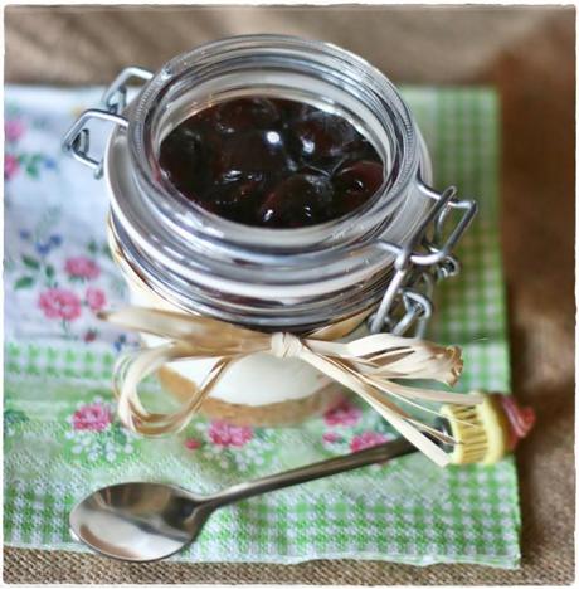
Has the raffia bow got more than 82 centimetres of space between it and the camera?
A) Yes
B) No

B)

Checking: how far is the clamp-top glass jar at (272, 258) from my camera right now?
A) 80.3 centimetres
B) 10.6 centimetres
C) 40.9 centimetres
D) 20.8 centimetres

C)

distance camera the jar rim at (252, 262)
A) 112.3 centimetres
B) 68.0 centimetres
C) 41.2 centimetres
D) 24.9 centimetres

C)

